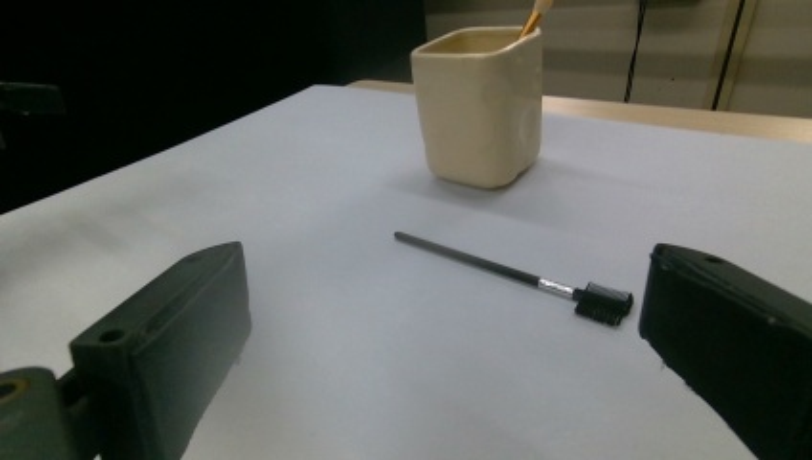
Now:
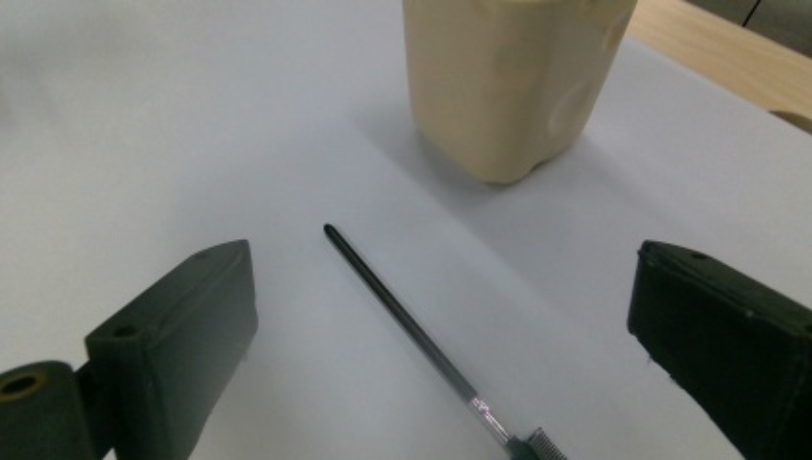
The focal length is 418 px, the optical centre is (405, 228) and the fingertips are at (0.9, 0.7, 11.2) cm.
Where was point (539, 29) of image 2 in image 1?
[501, 70]
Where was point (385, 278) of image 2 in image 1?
[449, 247]
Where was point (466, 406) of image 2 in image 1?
[534, 289]
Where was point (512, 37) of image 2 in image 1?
[489, 77]
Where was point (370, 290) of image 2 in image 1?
[441, 255]
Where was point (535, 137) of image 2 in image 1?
[514, 144]
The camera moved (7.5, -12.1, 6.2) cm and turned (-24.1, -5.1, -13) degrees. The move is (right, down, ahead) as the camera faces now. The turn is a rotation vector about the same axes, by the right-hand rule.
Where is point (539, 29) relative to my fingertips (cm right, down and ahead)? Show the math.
Match in image 1: (501, 70)
Lens distortion: small
Without the rotation = (501, 70) rotated by (24.1, 5.1, 13) degrees = (647, -152)
Disparity in y = -152 - 29 = -181 px
Pixels from centre = -152 - 228 = -380 px
Depth = (focal length · move down - pixels from centre · move ahead) / disparity = (418 · (-12.1) - (-380) · 6.2) / (-181) = (-5057.8 - (-2356)) / (-181) = -2701.8 / (-181) = 14.9 cm
Right of the camera = (x - centre x) · depth / focal length = (539 - 405) · 14.9 / 418 = 4.8 cm
Down from the camera = (y - centre y) · depth / focal length = (29 - 228) · 14.9 / 418 = -7.1 cm
Offset = (right, down, depth) - fingertips = (4.8, -7.1, 14.9) - (0.9, 0.7, 11.2) = (3.9, -7.8, 3.7) cm
Would closing now pinch that exact spot? no
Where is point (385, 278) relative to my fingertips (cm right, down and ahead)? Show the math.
Match in image 1: (449, 247)
Lens distortion: small
Without the rotation = (449, 247) rotated by (24.1, 5.1, 13) degrees = (507, 79)
Disparity in y = 79 - 278 = -199 px
Pixels from centre = 79 - 228 = -149 px
Depth = (focal length · move down - pixels from centre · move ahead) / disparity = (418 · (-12.1) - (-149) · 6.2) / (-199) = (-5057.8 - (-923.8)) / (-199) = -4134 / (-199) = 20.8 cm
Right of the camera = (x - centre x) · depth / focal length = (385 - 405) · 20.8 / 418 = -1.0 cm
Down from the camera = (y - centre y) · depth / focal length = (278 - 228) · 20.8 / 418 = 2.5 cm
Offset = (right, down, depth) - fingertips = (-1.0, 2.5, 20.8) - (0.9, 0.7, 11.2) = (-1.9, 1.8, 9.6) cm
Would closing now pinch that exact spot? no
